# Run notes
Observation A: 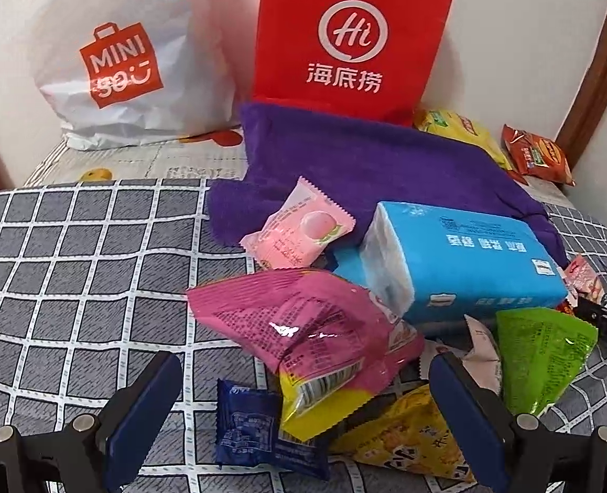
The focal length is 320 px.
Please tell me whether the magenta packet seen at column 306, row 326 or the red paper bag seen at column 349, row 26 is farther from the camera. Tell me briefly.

The red paper bag is the more distant one.

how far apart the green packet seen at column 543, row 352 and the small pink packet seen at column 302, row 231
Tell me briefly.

Looks like 16.9 centimetres.

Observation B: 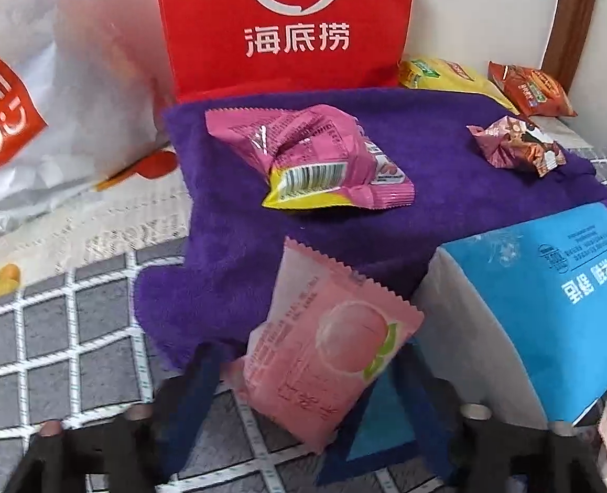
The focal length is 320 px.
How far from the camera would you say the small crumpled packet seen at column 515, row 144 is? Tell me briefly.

Looks like 21.3 centimetres.

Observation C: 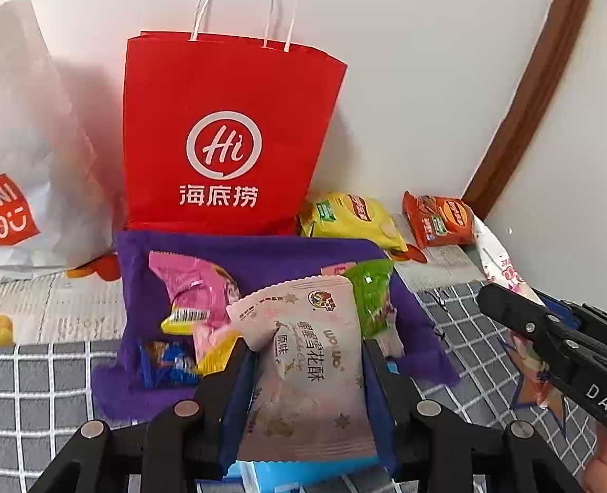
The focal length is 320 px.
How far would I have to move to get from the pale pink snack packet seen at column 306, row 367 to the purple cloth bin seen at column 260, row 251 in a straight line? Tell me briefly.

Straight line: 32.4 centimetres.

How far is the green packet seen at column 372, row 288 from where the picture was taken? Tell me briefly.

32.1 centimetres.

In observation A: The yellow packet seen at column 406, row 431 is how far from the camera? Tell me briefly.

Its depth is about 12.2 centimetres.

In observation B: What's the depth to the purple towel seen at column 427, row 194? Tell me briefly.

21.9 centimetres.

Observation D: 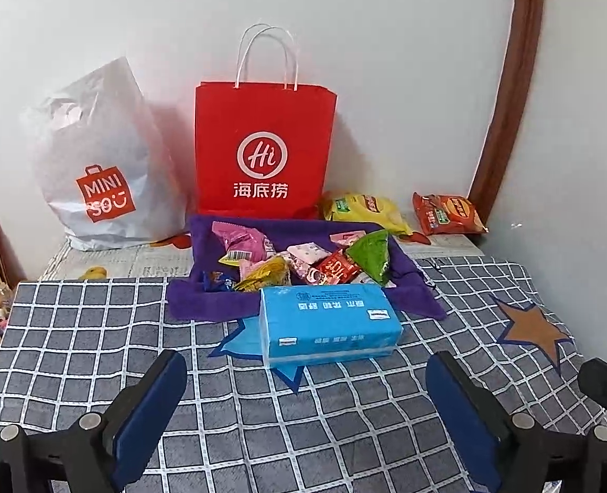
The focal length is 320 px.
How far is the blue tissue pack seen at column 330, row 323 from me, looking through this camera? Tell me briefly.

About 34.3 centimetres from the camera.

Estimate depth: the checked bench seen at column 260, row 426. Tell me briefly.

Estimated at 27.9 centimetres.

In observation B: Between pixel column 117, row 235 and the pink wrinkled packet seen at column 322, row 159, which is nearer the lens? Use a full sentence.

I'd say the pink wrinkled packet seen at column 322, row 159.

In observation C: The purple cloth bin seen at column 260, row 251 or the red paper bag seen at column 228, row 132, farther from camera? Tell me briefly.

The purple cloth bin.

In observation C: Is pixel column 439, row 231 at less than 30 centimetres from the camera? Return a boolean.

False

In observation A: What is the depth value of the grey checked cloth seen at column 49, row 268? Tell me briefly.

I'd estimate 19.9 centimetres.

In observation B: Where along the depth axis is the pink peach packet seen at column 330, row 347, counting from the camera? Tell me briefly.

10.0 centimetres, roughly.

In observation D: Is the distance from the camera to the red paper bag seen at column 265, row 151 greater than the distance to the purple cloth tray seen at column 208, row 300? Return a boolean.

True

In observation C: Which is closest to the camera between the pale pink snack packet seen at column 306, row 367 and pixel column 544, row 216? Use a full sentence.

Pretty sure it's the pale pink snack packet seen at column 306, row 367.

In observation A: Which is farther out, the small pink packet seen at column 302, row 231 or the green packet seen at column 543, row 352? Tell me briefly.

I think the small pink packet.

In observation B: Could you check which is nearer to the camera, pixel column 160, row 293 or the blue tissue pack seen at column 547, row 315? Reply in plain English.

Looks like the blue tissue pack seen at column 547, row 315.

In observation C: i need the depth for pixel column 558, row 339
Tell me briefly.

About 10.5 centimetres from the camera.

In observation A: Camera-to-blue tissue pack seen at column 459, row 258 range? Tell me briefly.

The depth is 19.1 centimetres.

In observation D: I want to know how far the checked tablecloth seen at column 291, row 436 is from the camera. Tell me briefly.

Depth: 27.2 centimetres.

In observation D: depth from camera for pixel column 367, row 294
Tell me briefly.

Depth: 38.9 centimetres.

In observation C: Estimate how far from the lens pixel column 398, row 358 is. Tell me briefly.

31.8 centimetres or so.

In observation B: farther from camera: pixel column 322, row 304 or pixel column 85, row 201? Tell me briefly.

The more distant is pixel column 85, row 201.

